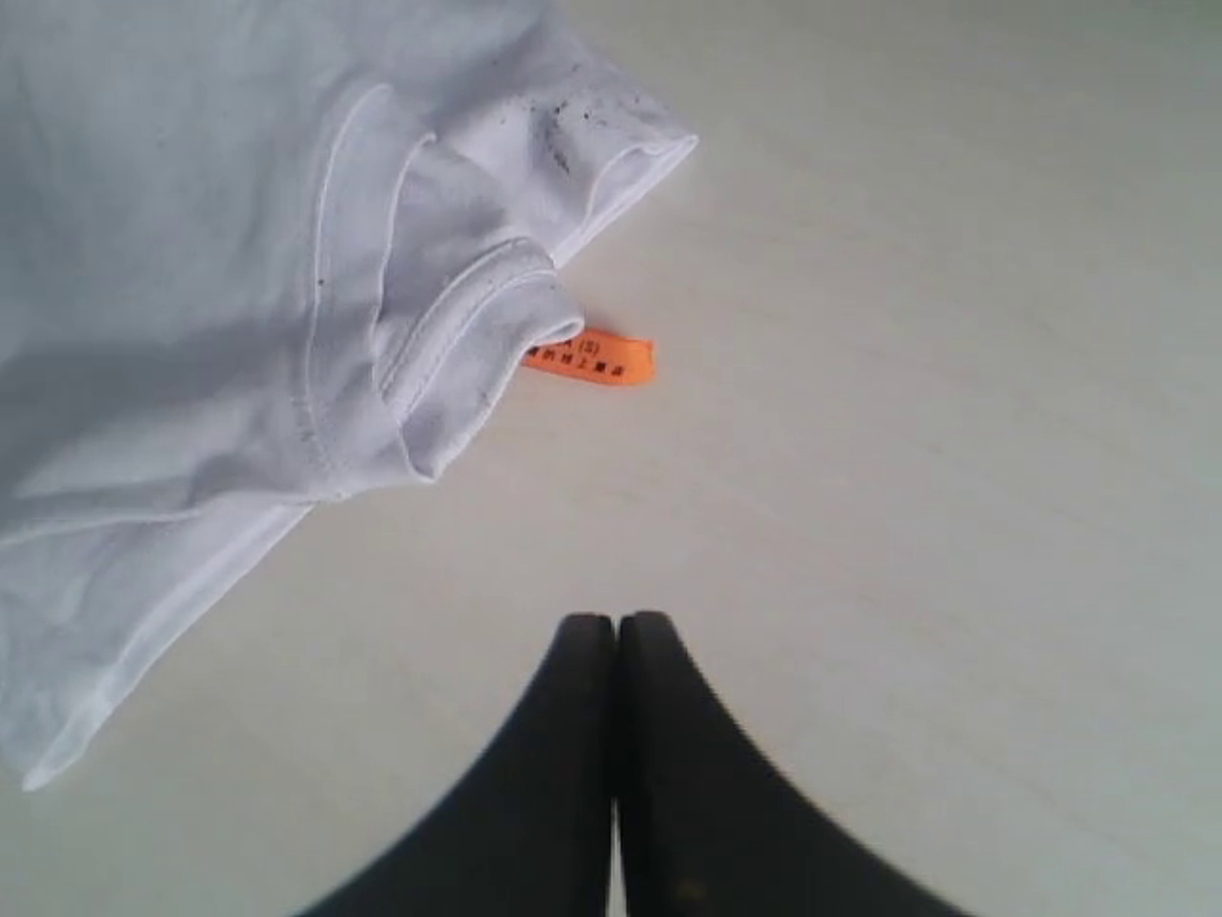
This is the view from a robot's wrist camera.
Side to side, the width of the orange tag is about 1.3 centimeters.
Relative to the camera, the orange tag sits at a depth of 24.1 centimeters.
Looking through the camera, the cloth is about 26.4 centimeters away.
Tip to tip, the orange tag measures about 3.0 centimeters.
